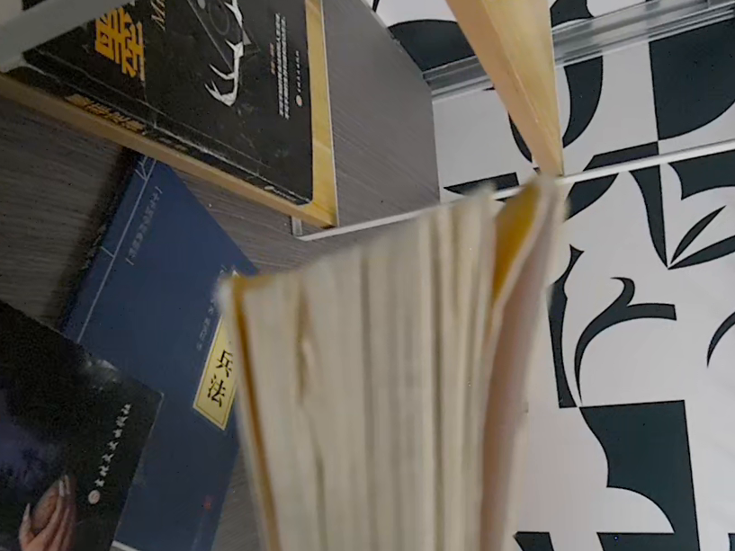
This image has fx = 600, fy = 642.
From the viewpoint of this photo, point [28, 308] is 26.9 cm away.
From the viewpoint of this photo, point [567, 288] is 86.1 cm away.
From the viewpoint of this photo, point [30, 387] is 23.4 cm away.
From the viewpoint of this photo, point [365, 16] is 71.9 cm away.
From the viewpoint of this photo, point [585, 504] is 80.9 cm away.
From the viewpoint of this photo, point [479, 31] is 23.2 cm away.
